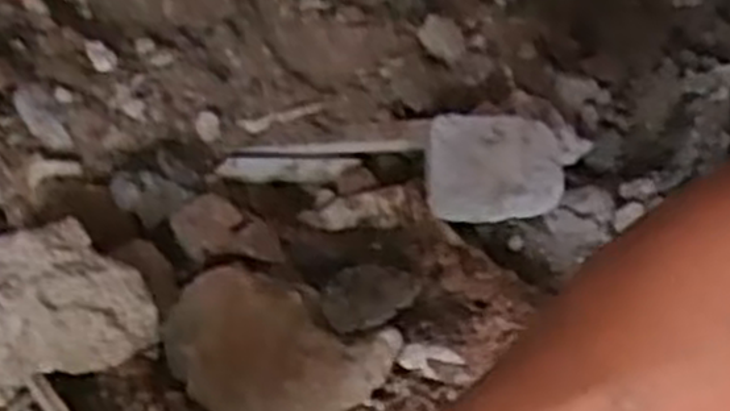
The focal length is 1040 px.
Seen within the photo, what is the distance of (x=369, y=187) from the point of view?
0.588m

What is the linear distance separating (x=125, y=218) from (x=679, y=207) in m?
0.338

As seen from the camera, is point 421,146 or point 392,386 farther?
point 421,146

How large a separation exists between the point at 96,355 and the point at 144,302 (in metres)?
0.033

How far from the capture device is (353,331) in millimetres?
508

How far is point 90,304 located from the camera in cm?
49.0

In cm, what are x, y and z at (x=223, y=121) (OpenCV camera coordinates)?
(-8.3, -4.9, 61.4)

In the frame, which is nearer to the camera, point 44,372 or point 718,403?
point 718,403

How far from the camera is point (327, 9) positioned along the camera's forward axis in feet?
2.248

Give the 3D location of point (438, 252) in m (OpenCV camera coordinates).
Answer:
(0.039, 0.025, 0.550)

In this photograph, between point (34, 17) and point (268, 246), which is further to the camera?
point (34, 17)

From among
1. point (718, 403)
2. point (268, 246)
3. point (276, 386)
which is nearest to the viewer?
point (718, 403)

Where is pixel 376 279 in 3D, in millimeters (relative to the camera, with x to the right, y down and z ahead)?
(6, 37, 516)

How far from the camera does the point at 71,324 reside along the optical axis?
1.598ft

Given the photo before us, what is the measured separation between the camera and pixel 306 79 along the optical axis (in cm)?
64.3

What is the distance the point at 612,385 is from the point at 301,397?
0.222 metres

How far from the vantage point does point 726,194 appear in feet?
0.961

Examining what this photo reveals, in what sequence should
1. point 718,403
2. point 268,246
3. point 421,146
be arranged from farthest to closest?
1. point 421,146
2. point 268,246
3. point 718,403

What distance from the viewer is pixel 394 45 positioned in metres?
0.660

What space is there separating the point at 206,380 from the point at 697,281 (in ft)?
0.898

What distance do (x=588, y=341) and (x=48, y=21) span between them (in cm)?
43.4

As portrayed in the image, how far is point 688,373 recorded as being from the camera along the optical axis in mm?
286

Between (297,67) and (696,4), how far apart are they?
279 mm
